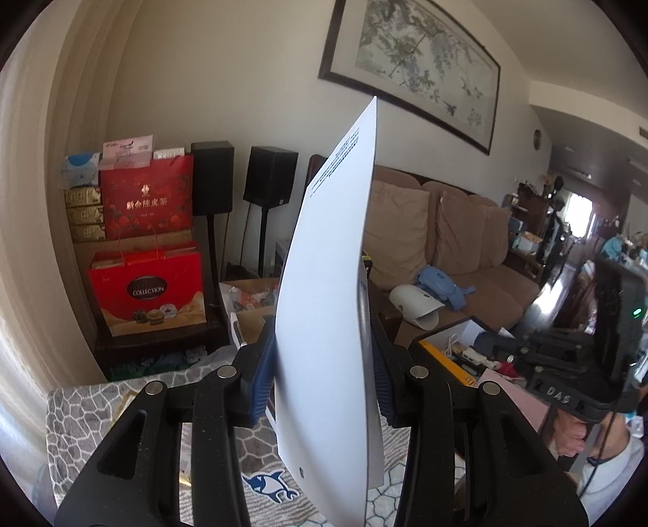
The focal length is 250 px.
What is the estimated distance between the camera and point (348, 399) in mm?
69

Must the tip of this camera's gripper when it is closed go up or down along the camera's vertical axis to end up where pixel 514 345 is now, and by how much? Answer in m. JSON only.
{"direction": "down", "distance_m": 0.036}

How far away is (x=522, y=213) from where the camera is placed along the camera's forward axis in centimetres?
215.8

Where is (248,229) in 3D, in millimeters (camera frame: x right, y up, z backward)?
(-330, 143, -1083)

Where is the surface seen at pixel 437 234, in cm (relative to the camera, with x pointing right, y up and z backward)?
(67.9, 15.5, -136.3)

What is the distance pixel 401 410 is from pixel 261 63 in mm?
1167

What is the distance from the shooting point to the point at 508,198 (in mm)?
2143

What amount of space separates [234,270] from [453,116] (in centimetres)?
170.7

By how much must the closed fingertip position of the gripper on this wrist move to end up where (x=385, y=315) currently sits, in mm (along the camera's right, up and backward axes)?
(167, -107, -503)

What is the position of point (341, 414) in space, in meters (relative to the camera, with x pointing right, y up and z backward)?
(0.006, -0.049, -0.069)

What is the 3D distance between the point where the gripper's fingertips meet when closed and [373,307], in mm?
561

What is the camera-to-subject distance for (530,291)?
139.7cm

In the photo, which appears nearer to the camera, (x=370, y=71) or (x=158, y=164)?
(x=158, y=164)

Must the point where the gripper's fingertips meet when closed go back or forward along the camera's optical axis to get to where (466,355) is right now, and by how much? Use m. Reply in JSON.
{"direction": "forward", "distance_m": 0.362}

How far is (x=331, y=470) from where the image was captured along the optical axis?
6.6 centimetres

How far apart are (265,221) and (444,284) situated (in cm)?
82.1

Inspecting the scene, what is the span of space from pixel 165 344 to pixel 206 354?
0.503 feet

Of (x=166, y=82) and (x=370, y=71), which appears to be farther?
(x=370, y=71)

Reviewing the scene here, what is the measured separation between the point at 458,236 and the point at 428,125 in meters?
0.733

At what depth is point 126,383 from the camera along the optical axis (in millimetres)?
277

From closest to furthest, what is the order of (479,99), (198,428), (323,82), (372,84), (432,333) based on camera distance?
(198,428) < (432,333) < (323,82) < (372,84) < (479,99)

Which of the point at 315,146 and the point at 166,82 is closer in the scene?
the point at 166,82

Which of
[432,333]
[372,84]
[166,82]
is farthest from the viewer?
[372,84]

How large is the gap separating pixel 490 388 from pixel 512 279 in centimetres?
203.9

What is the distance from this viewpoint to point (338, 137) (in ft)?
3.687

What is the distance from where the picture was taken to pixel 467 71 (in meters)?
1.225

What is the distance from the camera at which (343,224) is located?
90 mm
